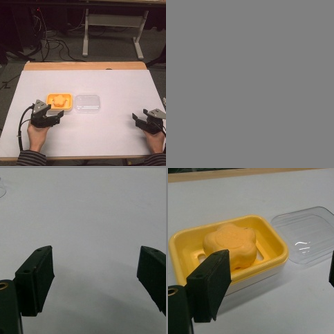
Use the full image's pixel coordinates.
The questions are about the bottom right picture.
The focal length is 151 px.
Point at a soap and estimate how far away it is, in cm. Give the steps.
Pixel: (231, 243)
Edge pixels: (213, 231), (254, 259)
Size in the image = √((254 − 213)² + (259 − 231)²) = 50 px
Real size ≈ 5.9 cm
Distance from the camera = focal length × real size / size in the image = 151 × 5.9 / 50 = 17.8 cm
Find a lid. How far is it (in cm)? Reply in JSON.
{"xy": [312, 233], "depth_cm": 27.4}
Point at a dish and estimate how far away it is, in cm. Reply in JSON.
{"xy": [271, 233], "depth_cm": 20.9}
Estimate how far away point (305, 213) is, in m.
0.312
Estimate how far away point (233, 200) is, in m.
0.306
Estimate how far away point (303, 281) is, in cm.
20.5
